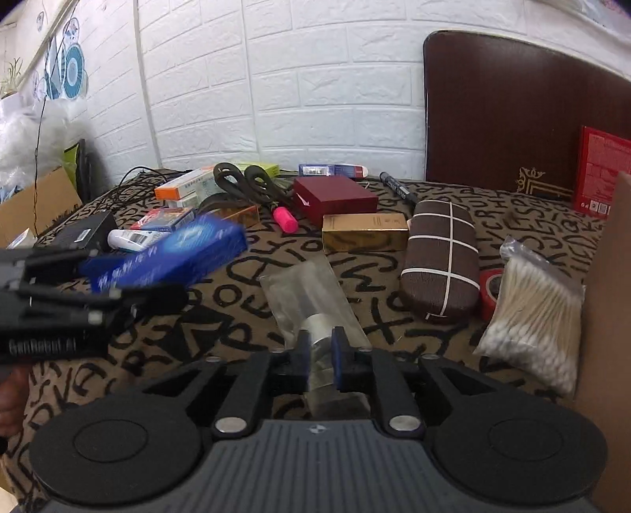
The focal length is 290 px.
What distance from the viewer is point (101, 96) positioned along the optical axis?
0.53 metres

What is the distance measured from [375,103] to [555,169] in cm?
28.0

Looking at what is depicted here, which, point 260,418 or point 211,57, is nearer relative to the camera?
point 260,418

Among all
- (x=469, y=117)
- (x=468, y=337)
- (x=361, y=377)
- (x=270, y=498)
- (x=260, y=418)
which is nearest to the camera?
(x=270, y=498)

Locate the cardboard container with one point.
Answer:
(607, 315)

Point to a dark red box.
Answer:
(335, 197)

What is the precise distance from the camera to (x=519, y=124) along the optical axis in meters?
0.29

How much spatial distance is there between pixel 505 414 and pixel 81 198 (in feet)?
3.13

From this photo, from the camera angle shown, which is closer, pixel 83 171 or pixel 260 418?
pixel 260 418

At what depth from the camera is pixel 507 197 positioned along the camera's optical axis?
1.020 ft

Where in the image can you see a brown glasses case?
(437,260)

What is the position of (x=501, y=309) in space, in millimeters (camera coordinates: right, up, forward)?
(94, -21, 131)

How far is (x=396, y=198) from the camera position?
325 mm

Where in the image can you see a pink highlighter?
(286, 219)

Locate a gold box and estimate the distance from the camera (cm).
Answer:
(362, 233), 23.4 cm

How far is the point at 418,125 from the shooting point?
36.9cm

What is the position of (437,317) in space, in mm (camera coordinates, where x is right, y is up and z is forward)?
(70, -29, 163)

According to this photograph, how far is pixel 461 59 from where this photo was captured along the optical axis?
0.908 ft

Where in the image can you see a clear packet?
(311, 292)

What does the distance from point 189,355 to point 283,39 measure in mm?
452

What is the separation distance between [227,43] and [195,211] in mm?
321

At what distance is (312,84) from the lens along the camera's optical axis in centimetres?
38.7

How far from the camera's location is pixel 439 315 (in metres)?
0.16
